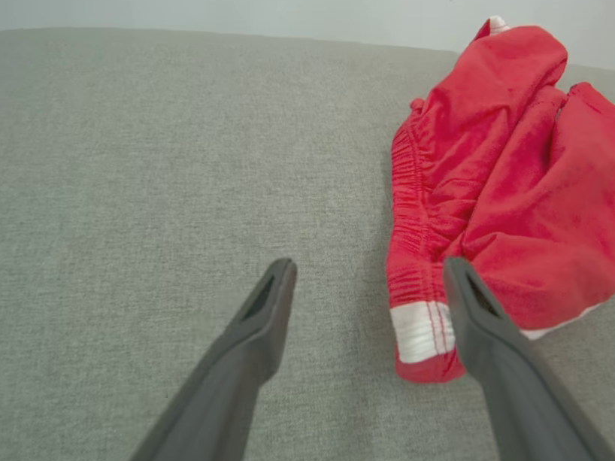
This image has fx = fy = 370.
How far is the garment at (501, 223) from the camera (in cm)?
19.0
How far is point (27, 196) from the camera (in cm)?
18.5
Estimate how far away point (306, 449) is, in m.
0.134
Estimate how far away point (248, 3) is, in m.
0.581
